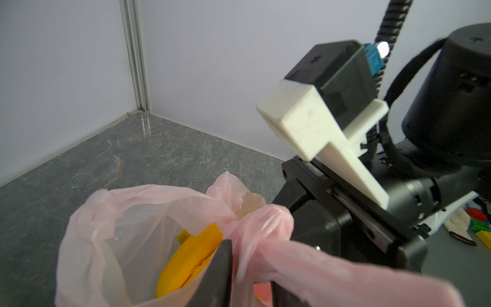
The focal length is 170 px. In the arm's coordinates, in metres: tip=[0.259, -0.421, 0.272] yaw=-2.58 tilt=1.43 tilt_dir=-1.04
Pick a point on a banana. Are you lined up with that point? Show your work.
Banana: pixel (200, 256)
Spot straight below the gripper: below the picture
Error right in the picture ≈ -0.032 m
Error up in the picture ≈ 0.044 m
Picture right, in the arm's axes = (cos(yaw), sin(yaw)) = (cos(-2.58), sin(-2.58)) = (-0.846, -0.533)
Picture up, in the arm's axes = (-sin(yaw), cos(yaw)) = (0.533, -0.846)
Move = error right · picture right + error up · picture up = -0.032 · (-0.846, -0.533) + 0.044 · (0.533, -0.846) = (0.051, -0.020) m
Target = tip + move = (0.259, -0.421) + (0.051, -0.020) = (0.310, -0.441) m
Distance to move = √(0.051² + (-0.020)²) = 0.055 m
Lined up (within 0.02 m)? 0.055 ≥ 0.02, so no
